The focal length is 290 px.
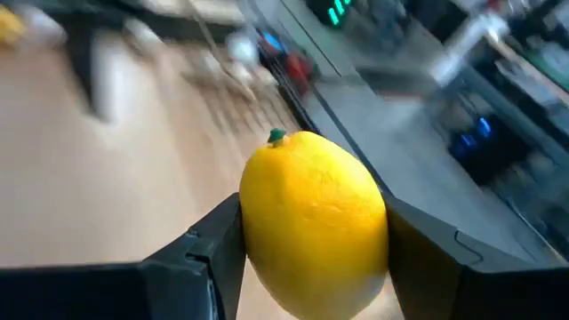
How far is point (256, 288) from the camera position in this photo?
1.104ft

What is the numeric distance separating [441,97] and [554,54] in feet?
2.745

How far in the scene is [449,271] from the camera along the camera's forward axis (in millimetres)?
64

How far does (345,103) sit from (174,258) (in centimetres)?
248.5

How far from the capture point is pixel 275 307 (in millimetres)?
332

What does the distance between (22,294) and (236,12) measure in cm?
80.2

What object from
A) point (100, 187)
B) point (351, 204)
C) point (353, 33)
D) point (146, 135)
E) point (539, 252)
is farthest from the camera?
point (353, 33)

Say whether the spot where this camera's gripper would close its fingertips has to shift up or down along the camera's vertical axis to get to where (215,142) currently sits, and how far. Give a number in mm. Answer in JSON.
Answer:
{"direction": "up", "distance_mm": 45}

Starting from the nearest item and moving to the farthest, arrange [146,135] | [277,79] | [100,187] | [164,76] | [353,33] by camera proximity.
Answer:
[100,187]
[146,135]
[164,76]
[277,79]
[353,33]

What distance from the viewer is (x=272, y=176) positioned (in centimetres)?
8.7

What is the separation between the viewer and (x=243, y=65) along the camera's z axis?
0.539 m

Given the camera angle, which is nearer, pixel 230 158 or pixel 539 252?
pixel 230 158

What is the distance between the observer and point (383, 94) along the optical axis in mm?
2819

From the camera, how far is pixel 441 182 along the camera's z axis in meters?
2.287

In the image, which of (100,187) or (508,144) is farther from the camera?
(508,144)

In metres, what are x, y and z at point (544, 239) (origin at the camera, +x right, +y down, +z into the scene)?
(2.100, 0.646, 2.317)

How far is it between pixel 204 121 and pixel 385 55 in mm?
3486

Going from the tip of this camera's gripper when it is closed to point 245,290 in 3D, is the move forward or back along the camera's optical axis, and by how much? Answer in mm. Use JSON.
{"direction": "forward", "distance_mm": 220}

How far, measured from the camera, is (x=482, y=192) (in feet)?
8.043

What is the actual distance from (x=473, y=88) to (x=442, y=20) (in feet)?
3.759

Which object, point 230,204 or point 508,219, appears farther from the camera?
point 508,219

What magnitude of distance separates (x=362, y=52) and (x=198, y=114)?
3196 mm

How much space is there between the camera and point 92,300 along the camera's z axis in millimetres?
36

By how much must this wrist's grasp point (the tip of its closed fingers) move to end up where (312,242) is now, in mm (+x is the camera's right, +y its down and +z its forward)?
(-3, 4, -30)

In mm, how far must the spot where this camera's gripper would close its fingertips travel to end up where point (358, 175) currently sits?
27

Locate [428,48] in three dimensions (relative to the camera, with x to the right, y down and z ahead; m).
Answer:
(1.701, -1.314, 3.401)

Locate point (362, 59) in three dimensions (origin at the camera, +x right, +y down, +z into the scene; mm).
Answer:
(850, -1094, 3145)
